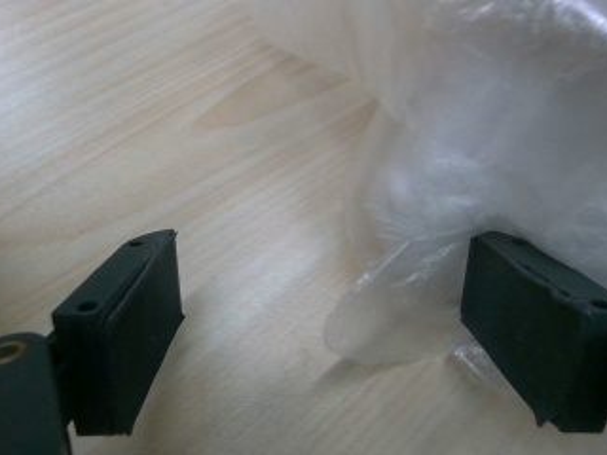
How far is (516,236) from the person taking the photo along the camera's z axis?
90mm

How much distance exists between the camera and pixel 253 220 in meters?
0.128

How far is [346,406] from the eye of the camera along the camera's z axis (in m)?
0.105

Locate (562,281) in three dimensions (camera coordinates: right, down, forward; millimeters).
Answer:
(45, 9, 72)

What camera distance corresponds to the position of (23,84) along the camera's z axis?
14.7cm

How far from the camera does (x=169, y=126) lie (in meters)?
0.143

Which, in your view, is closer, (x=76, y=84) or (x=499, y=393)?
(x=499, y=393)

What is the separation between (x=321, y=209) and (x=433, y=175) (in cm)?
4.5

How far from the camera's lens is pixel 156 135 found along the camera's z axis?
140 millimetres

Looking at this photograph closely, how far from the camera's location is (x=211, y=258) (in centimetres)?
12.1

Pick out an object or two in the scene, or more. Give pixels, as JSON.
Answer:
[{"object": "bag", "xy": [533, 143]}]

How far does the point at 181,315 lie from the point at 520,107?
95 mm

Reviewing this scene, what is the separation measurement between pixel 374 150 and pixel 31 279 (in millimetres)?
107

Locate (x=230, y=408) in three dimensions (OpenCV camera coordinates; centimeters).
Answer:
(-1.8, 4.5, 10.3)

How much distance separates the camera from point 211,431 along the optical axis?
0.100 m

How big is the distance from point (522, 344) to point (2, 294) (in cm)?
12.8

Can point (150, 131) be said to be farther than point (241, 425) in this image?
Yes

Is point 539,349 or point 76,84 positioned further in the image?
point 76,84
